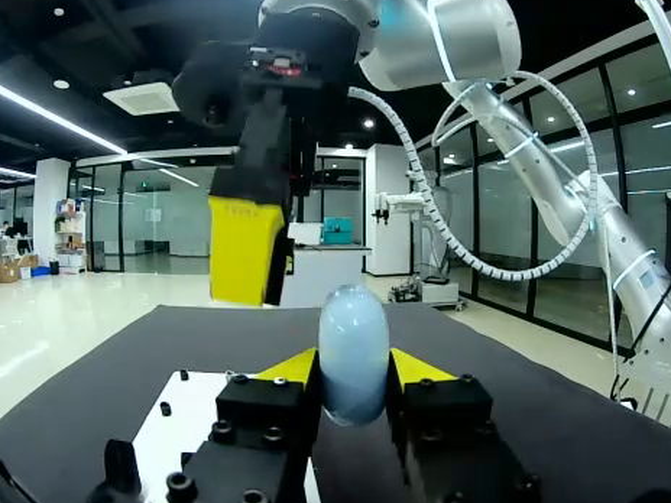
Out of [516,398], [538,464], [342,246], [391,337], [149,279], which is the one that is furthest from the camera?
[149,279]

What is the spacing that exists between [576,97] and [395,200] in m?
2.226

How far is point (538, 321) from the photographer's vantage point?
2.201 m

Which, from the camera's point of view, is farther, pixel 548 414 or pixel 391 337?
pixel 391 337

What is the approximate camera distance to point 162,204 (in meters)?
4.917

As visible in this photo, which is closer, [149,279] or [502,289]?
[502,289]

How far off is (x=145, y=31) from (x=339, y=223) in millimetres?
3065

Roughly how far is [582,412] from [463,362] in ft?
0.646

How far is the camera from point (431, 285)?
290.1 cm

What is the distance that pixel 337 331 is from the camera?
98 millimetres

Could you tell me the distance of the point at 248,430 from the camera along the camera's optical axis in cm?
6.8

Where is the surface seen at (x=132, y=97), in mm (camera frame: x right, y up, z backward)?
(-2683, 1915, -2910)

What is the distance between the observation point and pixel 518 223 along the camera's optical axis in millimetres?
2650

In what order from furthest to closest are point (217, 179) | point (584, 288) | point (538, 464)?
point (584, 288), point (538, 464), point (217, 179)

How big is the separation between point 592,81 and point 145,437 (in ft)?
10.145

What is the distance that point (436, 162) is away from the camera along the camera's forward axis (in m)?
4.110

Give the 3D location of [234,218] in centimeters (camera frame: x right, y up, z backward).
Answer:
(-3.5, 1.1, -10.0)

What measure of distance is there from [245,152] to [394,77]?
24.0 cm

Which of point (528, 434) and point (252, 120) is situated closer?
point (252, 120)

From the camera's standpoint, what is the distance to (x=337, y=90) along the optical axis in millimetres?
147

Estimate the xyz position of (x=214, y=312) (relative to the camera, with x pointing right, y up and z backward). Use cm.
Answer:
(-28.4, -14.5, -66.6)

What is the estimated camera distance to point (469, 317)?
8.699 ft

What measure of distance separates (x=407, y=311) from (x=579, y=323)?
6.894 ft
